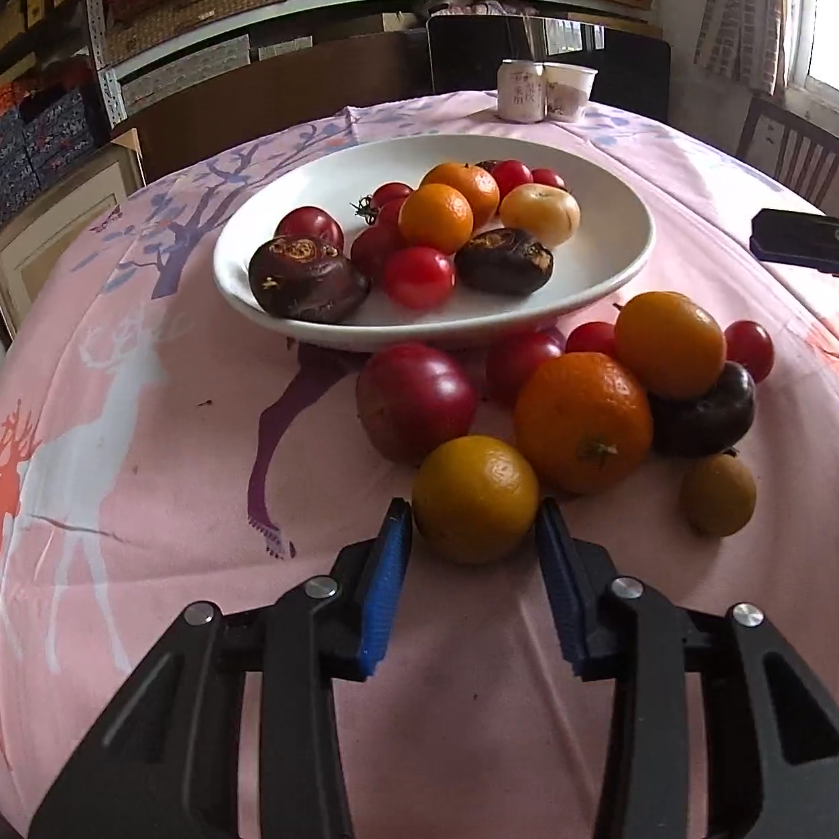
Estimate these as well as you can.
Were the big red tomato seen at (414,404) and the mandarin seen at (581,420) swapped, would the camera then see the big red tomato seen at (414,404) to the left or right of the mandarin seen at (581,420)?
A) right B) left
A
Sorting detections by x descending, would the white plate seen at (638,235) come after or before an object sitting exactly at the image centre?
A) before B) after
A
Is a small rightward camera yaw a good way to centre the mandarin seen at (581,420)?
A) yes B) no
A
